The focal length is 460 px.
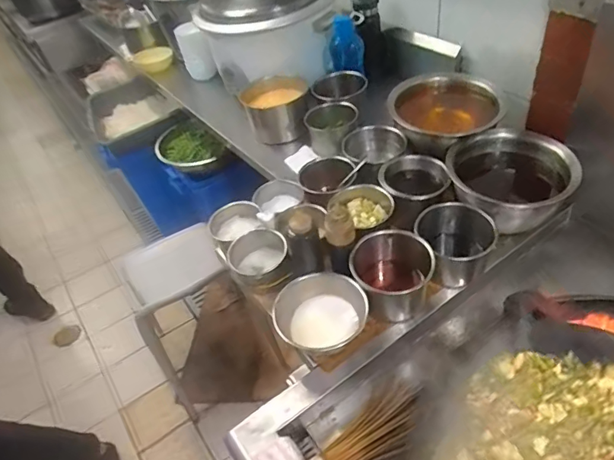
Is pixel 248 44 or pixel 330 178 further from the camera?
pixel 248 44

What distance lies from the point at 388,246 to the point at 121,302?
4.648 feet

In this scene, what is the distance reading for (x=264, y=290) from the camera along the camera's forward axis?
962 millimetres

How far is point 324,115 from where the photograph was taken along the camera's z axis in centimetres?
121.5

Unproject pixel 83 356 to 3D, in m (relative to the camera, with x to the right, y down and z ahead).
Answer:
(-0.922, 0.525, 1.967)

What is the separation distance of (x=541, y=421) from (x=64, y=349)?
6.298 ft

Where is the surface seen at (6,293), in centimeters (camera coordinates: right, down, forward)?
(-130.1, 27.4, 207.2)

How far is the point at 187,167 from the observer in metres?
1.643

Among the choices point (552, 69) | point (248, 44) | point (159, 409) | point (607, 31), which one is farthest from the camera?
point (159, 409)

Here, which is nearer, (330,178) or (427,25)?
(330,178)

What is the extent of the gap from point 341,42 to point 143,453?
1.437m

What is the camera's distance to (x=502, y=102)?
3.754 ft

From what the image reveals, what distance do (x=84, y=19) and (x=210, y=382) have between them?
177.3 centimetres

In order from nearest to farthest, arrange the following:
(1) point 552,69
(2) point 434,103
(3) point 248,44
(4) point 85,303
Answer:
1. (1) point 552,69
2. (2) point 434,103
3. (3) point 248,44
4. (4) point 85,303

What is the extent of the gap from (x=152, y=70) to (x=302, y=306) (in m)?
1.336

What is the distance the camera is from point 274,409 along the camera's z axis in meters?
0.796

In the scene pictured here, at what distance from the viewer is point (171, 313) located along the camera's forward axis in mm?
1924

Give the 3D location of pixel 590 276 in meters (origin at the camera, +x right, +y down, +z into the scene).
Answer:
(0.742, 0.122, 1.184)

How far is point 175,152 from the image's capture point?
1752mm

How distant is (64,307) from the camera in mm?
2056

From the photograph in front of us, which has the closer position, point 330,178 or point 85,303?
point 330,178

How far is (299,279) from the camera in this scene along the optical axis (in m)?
0.894

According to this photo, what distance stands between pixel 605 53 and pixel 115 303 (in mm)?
1879
